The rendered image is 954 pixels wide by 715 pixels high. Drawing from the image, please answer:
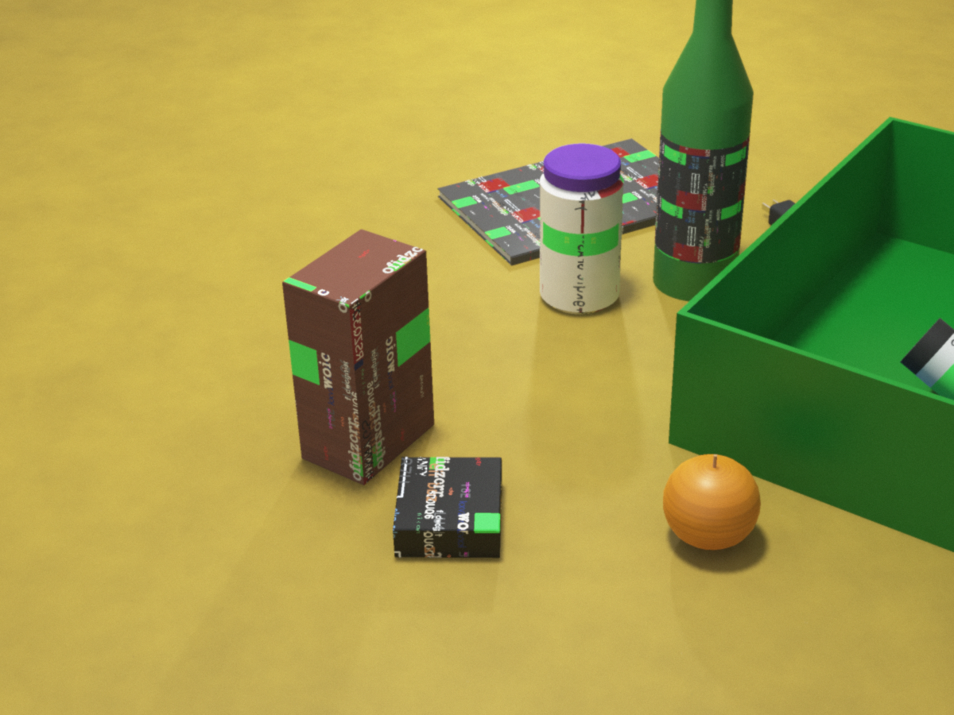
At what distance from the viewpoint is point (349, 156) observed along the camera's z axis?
5.185 ft

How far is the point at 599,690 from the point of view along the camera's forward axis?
0.944 meters

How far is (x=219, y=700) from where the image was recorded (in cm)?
94.5

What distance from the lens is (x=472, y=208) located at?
1459 mm

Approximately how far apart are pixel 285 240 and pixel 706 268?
409 mm

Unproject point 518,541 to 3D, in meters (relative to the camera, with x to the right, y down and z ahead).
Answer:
(0.030, 0.132, 1.064)

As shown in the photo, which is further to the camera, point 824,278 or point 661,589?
point 824,278

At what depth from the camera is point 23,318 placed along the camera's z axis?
1328 millimetres

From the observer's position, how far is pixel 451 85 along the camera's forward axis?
1.729 metres

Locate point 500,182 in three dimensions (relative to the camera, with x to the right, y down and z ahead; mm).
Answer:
(24, -177, 1504)

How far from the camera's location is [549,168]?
1.250m

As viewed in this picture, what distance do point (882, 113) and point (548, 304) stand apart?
0.543 meters

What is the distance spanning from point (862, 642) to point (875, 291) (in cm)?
44.2

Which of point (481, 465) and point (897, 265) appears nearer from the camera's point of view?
point (481, 465)

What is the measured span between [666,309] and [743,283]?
156mm

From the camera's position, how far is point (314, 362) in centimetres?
108.2

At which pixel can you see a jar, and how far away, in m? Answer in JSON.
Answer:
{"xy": [580, 228], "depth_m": 1.258}

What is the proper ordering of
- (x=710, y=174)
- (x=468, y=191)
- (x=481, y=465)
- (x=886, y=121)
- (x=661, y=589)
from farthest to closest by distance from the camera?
(x=468, y=191) > (x=886, y=121) > (x=710, y=174) > (x=481, y=465) > (x=661, y=589)
